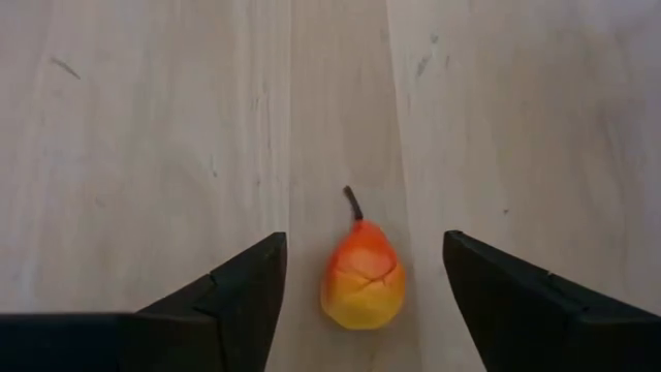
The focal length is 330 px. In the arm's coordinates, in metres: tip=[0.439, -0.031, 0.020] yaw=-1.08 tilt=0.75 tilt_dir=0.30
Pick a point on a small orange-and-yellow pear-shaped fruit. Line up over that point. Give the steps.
Small orange-and-yellow pear-shaped fruit: pixel (362, 278)
Where the gripper would land: (364, 243)
Offset right in the image ≈ -0.003 m
Offset up in the image ≈ -0.012 m
Image right, in the arm's axes = (cos(yaw), sin(yaw)) = (cos(-1.08), sin(-1.08)) = (0.471, -0.882)
Image up, in the arm's axes = (-sin(yaw), cos(yaw)) = (0.882, 0.471)
Move = offset right × image right + offset up × image up = -0.003 × (0.471, -0.882) + (-0.012) × (0.882, 0.471) = (-0.012, -0.003) m
Target = tip + move = (0.439, -0.031) + (-0.012, -0.003) = (0.427, -0.034) m
Length of the move = √((-0.012)² + (-0.003)²) = 0.012 m
Already lined up (within 0.02 m)? 0.012 < 0.02, so yes
